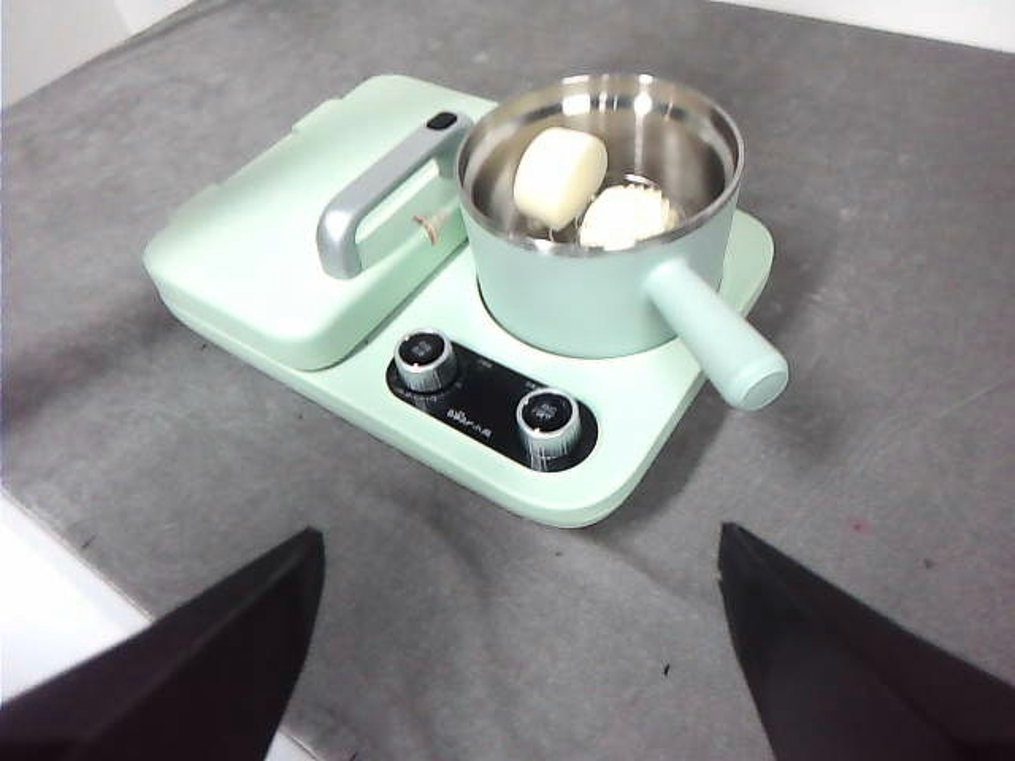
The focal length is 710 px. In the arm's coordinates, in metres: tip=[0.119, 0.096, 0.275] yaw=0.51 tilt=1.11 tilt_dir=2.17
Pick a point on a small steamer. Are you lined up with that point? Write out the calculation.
Small steamer: pixel (595, 294)
Going straight down, the gripper lands: below the picture
Gap right in the picture ≈ 0.016 m
Gap up in the picture ≈ 0.218 m
Picture right, in the arm's axes = (cos(yaw), sin(yaw)) = (cos(0.51), sin(0.51)) = (0.873, 0.488)
Picture up, in the arm's axes = (-sin(yaw), cos(yaw)) = (-0.488, 0.873)
Move = gap right × picture right + gap up × picture up = 0.016 × (0.873, 0.488) + 0.218 × (-0.488, 0.873) = (-0.092, 0.198) m
Target = tip + move = (0.119, 0.096) + (-0.092, 0.198) = (0.027, 0.294) m
Distance to move = √((-0.092)² + 0.198²) = 0.218 m
Lined up (within 0.02 m)? 0.218 ≥ 0.02, so no
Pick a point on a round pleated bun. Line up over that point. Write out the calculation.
Round pleated bun: pixel (627, 217)
Going straight down, the gripper lands: below the picture
Gap right in the picture ≈ 0.038 m
Gap up in the picture ≈ 0.285 m
Picture right, in the arm's axes = (cos(yaw), sin(yaw)) = (cos(0.51), sin(0.51)) = (0.873, 0.488)
Picture up, in the arm's axes = (-sin(yaw), cos(yaw)) = (-0.488, 0.873)
Move = gap right × picture right + gap up × picture up = 0.038 × (0.873, 0.488) + 0.285 × (-0.488, 0.873) = (-0.106, 0.267) m
Target = tip + move = (0.119, 0.096) + (-0.106, 0.267) = (0.013, 0.363) m
Distance to move = √((-0.106)² + 0.267²) = 0.287 m
Lined up before the move (within 0.02 m)? 0.287 ≥ 0.02, so no
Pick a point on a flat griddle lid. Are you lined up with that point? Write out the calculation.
Flat griddle lid: pixel (270, 254)
Going straight down, the gripper lands: below the picture
Gap right in the picture ≈ -0.181 m
Gap up in the picture ≈ 0.291 m
Picture right, in the arm's axes = (cos(yaw), sin(yaw)) = (cos(0.51), sin(0.51)) = (0.873, 0.488)
Picture up, in the arm's axes = (-sin(yaw), cos(yaw)) = (-0.488, 0.873)
Move = gap right × picture right + gap up × picture up = -0.181 × (0.873, 0.488) + 0.291 × (-0.488, 0.873) = (-0.300, 0.166) m
Target = tip + move = (0.119, 0.096) + (-0.300, 0.166) = (-0.181, 0.262) m
Distance to move = √((-0.300)² + 0.166²) = 0.343 m
Lined up (within 0.02 m)? 0.343 ≥ 0.02, so no
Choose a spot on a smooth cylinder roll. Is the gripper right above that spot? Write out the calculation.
Smooth cylinder roll: pixel (559, 175)
Going straight down, the gripper lands: below the picture
Gap right in the picture ≈ 0.001 m
Gap up in the picture ≈ 0.305 m
Picture right, in the arm's axes = (cos(yaw), sin(yaw)) = (cos(0.51), sin(0.51)) = (0.873, 0.488)
Picture up, in the arm's axes = (-sin(yaw), cos(yaw)) = (-0.488, 0.873)
Move = gap right × picture right + gap up × picture up = 0.001 × (0.873, 0.488) + 0.305 × (-0.488, 0.873) = (-0.148, 0.267) m
Target = tip + move = (0.119, 0.096) + (-0.148, 0.267) = (-0.029, 0.363) m
Distance to move = √((-0.148)² + 0.267²) = 0.305 m
Lined up (within 0.02 m)? 0.305 ≥ 0.02, so no
